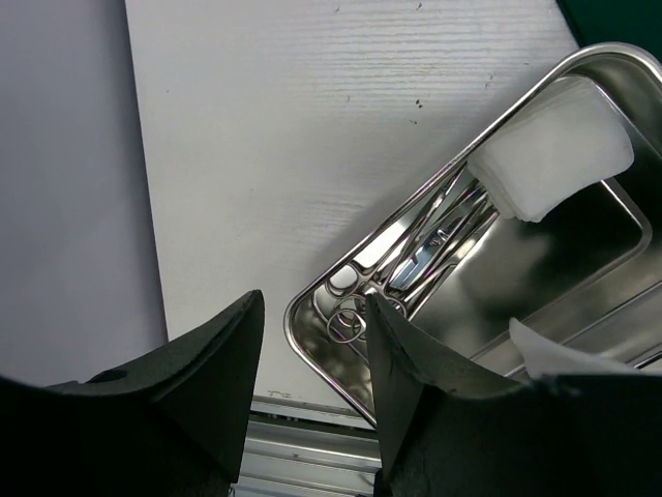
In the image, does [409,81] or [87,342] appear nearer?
[409,81]

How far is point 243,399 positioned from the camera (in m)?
0.116

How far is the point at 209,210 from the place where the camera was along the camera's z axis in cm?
29.0

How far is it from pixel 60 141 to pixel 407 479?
0.865 ft

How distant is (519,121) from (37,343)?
0.978ft

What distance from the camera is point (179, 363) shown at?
8.1 cm

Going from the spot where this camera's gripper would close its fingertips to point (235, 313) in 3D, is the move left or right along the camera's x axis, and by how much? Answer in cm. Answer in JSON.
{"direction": "left", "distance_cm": 2.2}

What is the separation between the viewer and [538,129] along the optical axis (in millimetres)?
210

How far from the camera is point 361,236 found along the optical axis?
27.4 cm

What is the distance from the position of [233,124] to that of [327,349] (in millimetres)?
165

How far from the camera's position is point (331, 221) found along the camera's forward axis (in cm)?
27.5

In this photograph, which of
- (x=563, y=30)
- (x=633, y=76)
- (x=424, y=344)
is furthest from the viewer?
(x=563, y=30)

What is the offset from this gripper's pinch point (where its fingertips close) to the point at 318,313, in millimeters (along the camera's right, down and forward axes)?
(-3, 26, 147)

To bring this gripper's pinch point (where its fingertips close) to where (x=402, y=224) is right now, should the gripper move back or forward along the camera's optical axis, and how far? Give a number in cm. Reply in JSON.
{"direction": "forward", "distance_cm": 11.6}

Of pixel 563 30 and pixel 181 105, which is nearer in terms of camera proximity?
pixel 563 30

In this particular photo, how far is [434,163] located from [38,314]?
0.825 feet

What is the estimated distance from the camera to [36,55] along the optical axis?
0.221m

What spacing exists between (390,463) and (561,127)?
191 mm

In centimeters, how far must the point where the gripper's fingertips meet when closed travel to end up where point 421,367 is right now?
7.3

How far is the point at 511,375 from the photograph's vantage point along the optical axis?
0.942 ft

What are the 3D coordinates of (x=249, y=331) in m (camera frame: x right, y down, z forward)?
(-0.024, 0.024, 0.124)

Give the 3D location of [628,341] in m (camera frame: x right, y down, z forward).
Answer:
(0.176, 0.052, 0.236)

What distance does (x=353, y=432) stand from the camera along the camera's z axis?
1.141 ft

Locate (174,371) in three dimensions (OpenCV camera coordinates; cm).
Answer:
(-2.9, 2.2, 7.7)

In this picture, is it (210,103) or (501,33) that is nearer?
(501,33)

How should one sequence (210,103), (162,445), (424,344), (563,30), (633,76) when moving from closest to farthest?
(162,445)
(424,344)
(633,76)
(563,30)
(210,103)

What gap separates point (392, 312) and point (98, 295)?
0.240 metres
